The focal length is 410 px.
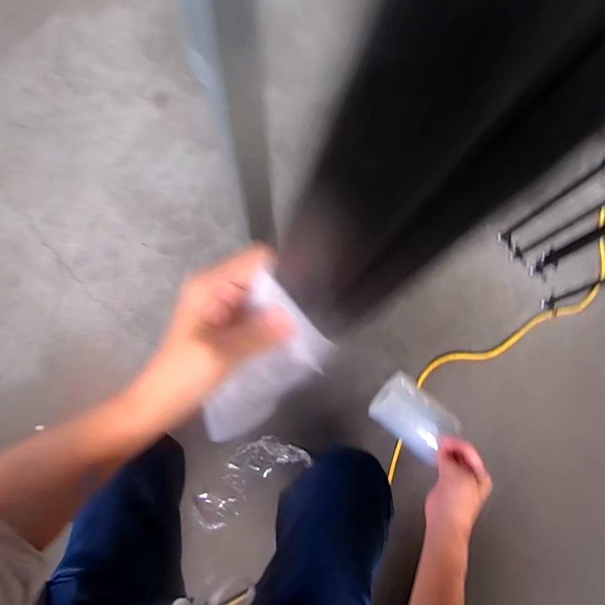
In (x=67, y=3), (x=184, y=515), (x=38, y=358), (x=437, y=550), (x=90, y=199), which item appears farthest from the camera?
(x=67, y=3)

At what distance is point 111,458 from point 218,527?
28.39 inches

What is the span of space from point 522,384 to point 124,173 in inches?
46.05

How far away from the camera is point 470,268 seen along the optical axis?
1023mm

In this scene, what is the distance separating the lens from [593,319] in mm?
1039

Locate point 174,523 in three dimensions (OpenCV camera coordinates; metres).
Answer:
(-0.203, 0.352, 0.646)

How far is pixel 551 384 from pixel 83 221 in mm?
1302

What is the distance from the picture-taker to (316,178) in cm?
102.2

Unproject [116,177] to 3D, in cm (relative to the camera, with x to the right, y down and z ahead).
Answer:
(-50.8, -34.3, 111.0)

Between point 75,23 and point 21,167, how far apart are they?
52.4cm

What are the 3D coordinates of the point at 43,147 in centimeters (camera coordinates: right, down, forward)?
(-72.5, -43.4, 113.6)

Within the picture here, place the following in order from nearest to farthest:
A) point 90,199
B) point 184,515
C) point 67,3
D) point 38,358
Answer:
point 184,515 < point 38,358 < point 90,199 < point 67,3

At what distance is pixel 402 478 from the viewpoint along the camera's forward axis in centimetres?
90.6

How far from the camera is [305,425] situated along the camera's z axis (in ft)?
3.37

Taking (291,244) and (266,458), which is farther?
(291,244)

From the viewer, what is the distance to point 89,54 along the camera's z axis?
1279 mm

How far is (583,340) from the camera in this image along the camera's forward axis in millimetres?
1048

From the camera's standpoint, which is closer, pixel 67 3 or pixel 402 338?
pixel 402 338

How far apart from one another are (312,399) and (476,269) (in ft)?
1.75

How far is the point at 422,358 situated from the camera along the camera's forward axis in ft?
3.35

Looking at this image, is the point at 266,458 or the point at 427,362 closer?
the point at 266,458

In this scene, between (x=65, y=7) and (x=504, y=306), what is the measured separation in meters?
1.59

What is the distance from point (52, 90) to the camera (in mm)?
1220
